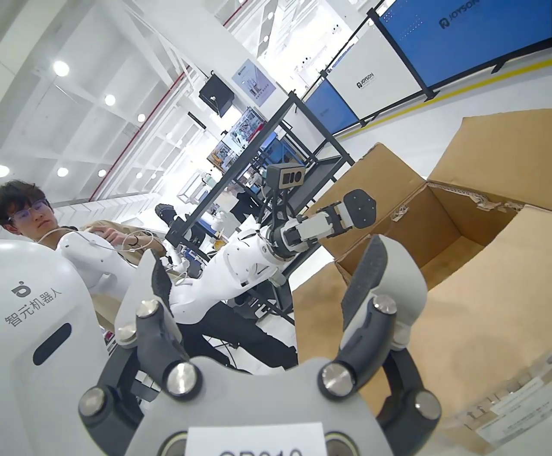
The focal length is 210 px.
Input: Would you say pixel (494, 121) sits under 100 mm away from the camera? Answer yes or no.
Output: No
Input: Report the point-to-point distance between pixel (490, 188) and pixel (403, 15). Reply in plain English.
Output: Around 2558 mm.
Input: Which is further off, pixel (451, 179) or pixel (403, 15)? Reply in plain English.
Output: The more distant is pixel (403, 15).
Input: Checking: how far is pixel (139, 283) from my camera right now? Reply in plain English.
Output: It's 92 mm away.
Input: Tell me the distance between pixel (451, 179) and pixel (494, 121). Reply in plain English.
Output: Somewhere around 100 mm.
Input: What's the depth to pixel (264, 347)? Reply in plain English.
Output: About 1005 mm from the camera.
